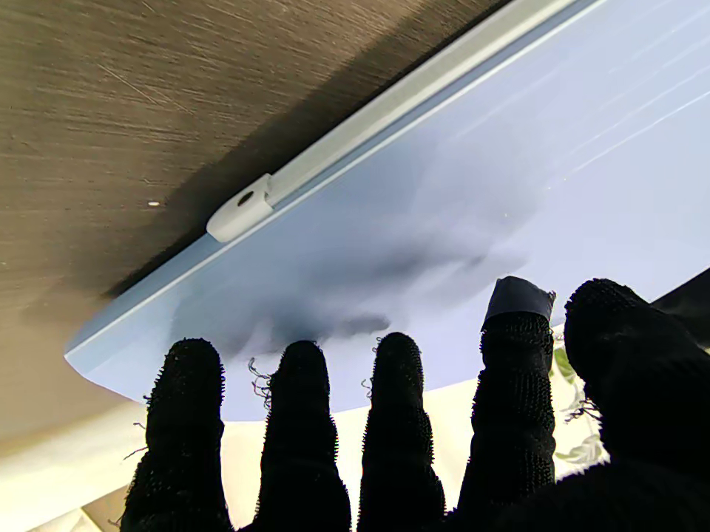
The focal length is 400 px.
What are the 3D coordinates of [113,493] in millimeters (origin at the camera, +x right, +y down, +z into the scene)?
(-201, 191, 352)

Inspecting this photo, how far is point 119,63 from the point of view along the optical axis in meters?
0.097

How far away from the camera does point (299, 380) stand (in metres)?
0.125

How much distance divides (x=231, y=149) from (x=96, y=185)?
4.0cm

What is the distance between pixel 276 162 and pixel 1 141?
0.243 ft

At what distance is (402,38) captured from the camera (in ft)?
0.397

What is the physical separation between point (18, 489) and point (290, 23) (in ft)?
1.332

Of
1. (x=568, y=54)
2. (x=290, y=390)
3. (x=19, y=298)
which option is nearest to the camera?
(x=568, y=54)

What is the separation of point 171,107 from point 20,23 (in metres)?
0.035

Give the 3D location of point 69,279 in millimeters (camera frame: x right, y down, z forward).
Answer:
(-110, 5, 165)

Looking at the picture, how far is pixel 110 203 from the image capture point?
0.136 meters

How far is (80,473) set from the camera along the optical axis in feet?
1.146

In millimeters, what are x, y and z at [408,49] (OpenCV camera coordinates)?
(17, -68, 125)

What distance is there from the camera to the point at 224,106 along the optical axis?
0.390 feet

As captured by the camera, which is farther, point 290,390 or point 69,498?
point 69,498

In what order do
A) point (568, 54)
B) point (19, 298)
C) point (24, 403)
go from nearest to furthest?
point (568, 54) < point (19, 298) < point (24, 403)

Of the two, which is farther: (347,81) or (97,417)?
(97,417)

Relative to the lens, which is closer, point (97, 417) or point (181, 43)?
point (181, 43)

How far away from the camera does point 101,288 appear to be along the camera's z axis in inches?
7.03

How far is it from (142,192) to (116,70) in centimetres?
4.7

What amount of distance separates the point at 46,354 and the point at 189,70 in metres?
0.184

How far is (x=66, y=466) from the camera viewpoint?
34.7 centimetres

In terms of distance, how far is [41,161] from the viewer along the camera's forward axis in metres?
0.112
